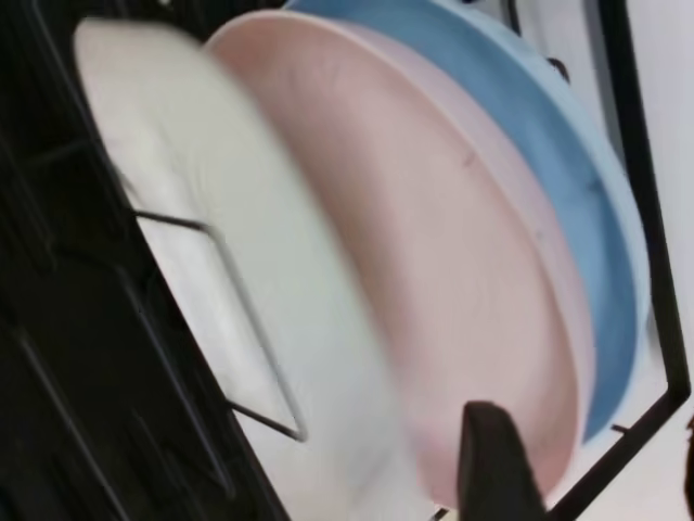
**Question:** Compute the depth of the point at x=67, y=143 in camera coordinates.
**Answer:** 28.9 centimetres

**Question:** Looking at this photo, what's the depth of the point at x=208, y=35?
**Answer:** 32.6 centimetres

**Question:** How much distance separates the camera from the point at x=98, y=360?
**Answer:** 30.6 centimetres

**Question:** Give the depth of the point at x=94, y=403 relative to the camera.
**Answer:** 30.7 centimetres

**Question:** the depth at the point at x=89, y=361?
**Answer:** 30.4 centimetres

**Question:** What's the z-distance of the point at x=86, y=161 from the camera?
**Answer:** 29.5 centimetres

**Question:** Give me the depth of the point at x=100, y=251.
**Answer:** 30.2 centimetres

